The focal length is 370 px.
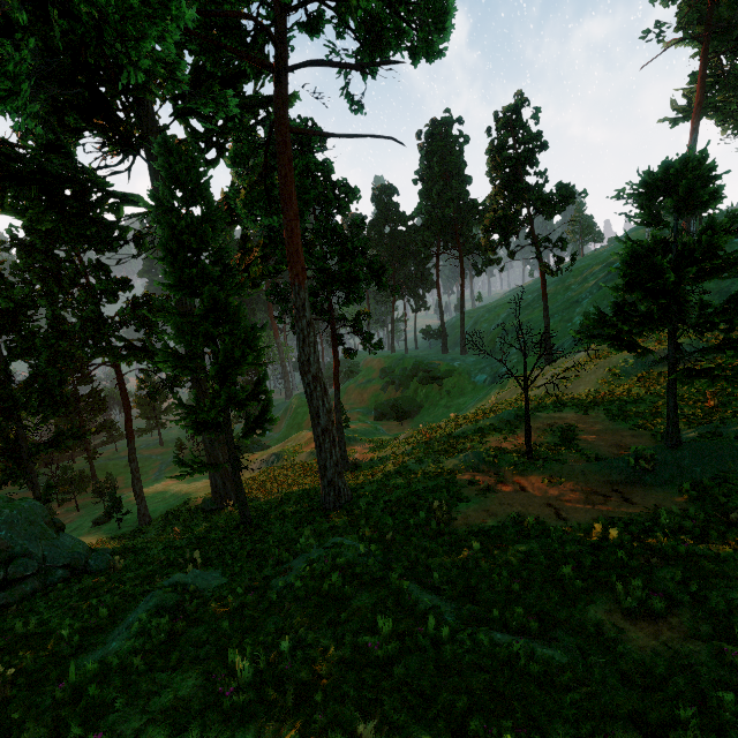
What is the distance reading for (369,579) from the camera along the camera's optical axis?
24.8 ft

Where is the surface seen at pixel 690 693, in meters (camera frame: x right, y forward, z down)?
(4.15, 4.77, 4.20)

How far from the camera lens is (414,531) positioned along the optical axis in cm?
1071

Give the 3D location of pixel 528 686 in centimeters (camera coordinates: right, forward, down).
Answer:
(206, 477, 410)

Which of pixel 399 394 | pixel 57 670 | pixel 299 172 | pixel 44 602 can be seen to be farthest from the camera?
pixel 399 394

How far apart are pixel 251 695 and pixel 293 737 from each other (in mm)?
1008

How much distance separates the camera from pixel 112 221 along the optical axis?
983 inches

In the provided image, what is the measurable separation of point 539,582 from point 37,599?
15694mm

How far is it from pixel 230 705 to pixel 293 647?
1078 millimetres

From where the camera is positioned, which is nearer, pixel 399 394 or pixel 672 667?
pixel 672 667

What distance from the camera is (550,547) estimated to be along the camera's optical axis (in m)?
8.67

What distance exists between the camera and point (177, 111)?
82.1 feet

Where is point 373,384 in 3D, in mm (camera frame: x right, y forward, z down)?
(695, 63562, 2682)

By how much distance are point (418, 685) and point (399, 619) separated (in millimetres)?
1490

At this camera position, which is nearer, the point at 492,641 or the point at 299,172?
the point at 492,641

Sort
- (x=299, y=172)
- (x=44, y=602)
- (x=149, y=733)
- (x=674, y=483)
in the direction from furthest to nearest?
(x=299, y=172), (x=44, y=602), (x=674, y=483), (x=149, y=733)

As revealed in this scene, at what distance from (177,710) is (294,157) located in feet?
82.0

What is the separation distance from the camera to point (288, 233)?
1441 centimetres

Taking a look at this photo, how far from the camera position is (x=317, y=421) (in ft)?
47.9

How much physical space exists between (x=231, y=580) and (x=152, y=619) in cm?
256

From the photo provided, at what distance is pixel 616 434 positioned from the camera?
1541cm

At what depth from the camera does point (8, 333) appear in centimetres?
2717

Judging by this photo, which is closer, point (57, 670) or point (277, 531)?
point (57, 670)
